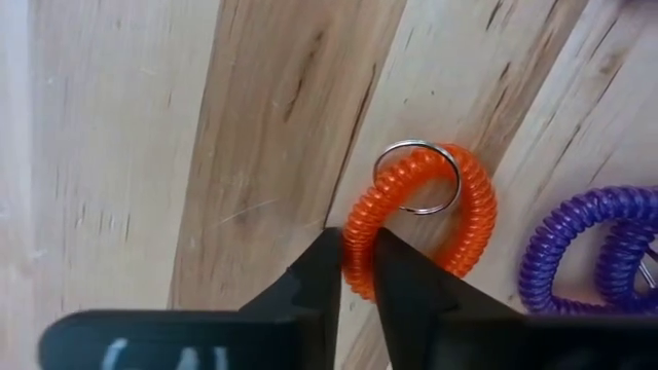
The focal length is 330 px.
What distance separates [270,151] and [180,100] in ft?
0.078

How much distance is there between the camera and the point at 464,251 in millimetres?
87

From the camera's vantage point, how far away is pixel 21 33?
2.73 inches

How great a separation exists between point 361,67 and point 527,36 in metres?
0.039

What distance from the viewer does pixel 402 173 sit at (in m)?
0.081

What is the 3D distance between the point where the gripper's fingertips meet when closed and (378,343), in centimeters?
3.2

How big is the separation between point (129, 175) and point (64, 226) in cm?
2.5

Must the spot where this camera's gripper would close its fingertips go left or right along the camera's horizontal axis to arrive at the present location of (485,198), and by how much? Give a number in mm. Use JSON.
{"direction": "right", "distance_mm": 28}

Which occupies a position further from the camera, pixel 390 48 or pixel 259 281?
pixel 259 281

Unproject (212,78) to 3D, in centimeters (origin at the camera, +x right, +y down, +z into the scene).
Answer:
(-2.7, -2.5, 7.5)

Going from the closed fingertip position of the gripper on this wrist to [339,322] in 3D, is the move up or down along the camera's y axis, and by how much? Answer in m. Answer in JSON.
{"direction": "down", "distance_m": 0.022}

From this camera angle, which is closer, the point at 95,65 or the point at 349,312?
the point at 95,65

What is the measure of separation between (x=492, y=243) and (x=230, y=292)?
78 mm

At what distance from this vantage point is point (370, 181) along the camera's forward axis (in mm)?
86

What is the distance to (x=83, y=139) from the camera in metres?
0.079

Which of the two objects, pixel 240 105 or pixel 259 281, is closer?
pixel 240 105

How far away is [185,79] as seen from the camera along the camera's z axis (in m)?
0.075

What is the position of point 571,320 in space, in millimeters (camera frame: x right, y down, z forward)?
(26, 14, 36)

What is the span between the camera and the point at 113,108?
3.00 inches

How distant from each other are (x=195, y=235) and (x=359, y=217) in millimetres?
45

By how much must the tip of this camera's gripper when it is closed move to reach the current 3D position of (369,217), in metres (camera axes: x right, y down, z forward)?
(0.000, -0.012, -0.024)

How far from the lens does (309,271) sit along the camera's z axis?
0.240 feet

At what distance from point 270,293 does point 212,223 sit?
0.115ft

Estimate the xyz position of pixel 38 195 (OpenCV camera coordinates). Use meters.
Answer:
(-0.074, 0.002, 0.083)

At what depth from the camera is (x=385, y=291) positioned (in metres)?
0.087
